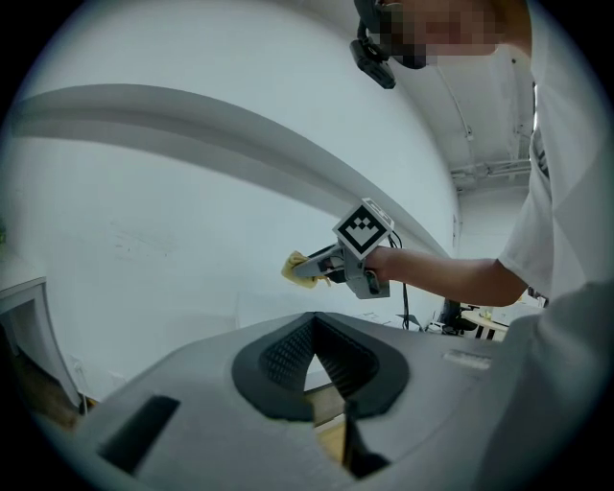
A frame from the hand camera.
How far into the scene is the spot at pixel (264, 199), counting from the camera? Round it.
21 inches.
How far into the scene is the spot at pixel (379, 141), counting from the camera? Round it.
24 inches.
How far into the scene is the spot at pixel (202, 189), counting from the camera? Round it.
16 inches.
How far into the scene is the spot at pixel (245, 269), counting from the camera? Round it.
19 inches.
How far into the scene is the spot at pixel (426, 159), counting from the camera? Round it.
39 inches.
